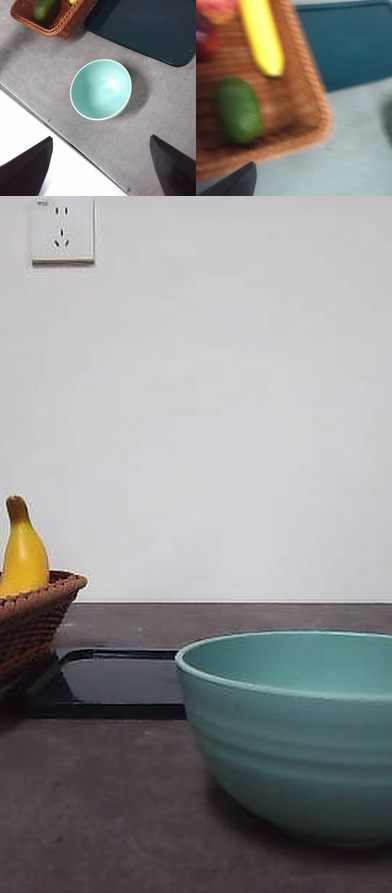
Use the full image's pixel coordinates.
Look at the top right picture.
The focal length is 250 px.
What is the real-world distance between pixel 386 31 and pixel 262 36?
261 mm

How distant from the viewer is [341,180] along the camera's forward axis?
35.2 centimetres

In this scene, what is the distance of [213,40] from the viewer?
33.8cm

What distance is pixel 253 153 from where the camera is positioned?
29.2 centimetres

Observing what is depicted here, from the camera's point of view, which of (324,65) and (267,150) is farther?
(324,65)

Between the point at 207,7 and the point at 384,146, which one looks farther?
the point at 384,146

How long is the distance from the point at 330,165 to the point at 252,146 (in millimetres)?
118

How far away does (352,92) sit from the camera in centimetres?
41.2

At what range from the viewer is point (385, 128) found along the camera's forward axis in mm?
401

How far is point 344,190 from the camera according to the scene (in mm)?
347

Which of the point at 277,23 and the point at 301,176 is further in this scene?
the point at 277,23

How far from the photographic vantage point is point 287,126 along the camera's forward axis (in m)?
0.36

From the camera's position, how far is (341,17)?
46.8cm

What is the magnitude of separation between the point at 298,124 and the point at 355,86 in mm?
129

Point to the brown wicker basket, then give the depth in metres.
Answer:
(307,113), 0.344 metres

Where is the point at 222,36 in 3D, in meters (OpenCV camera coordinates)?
(-0.103, -0.090, 0.390)

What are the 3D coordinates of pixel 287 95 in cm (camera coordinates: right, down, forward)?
(-0.9, -0.4, 37.5)

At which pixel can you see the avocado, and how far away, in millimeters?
(238, 110), 299 millimeters
